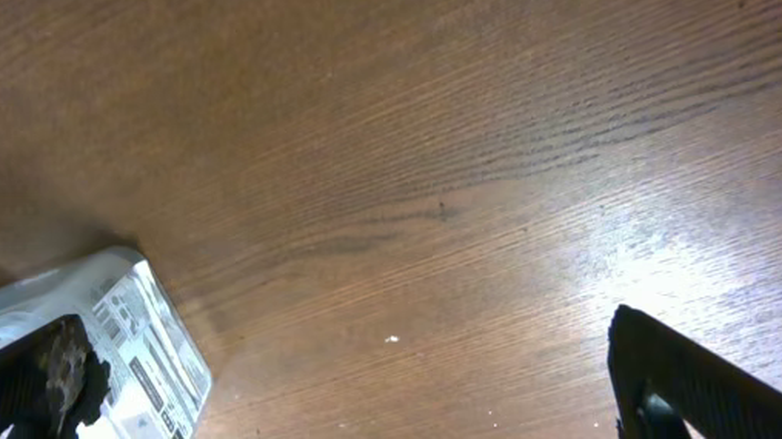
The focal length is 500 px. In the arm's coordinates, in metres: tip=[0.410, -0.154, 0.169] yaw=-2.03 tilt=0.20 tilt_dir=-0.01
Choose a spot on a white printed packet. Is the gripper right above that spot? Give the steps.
White printed packet: at (126, 345)
Spot straight below the gripper: (360, 144)
Error right in the picture ~ -0.111 m
Error up in the picture ~ -0.092 m
Picture right, in the arm's axes = (cos(yaw), sin(yaw)) = (cos(-2.03), sin(-2.03)) = (-0.443, -0.896)
Picture up, in the arm's axes = (-sin(yaw), cos(yaw)) = (0.896, -0.443)
Move = error right * picture right + error up * picture up = -0.111 * (-0.443, -0.896) + (-0.092) * (0.896, -0.443) = (-0.033, 0.140) m
Target = tip + move = (0.410, -0.154) + (-0.033, 0.140) = (0.377, -0.014) m
Distance to move = sqrt((-0.033)**2 + 0.140**2) = 0.144 m
Lined up (within 0.02 m)? 0.144 >= 0.02, so no
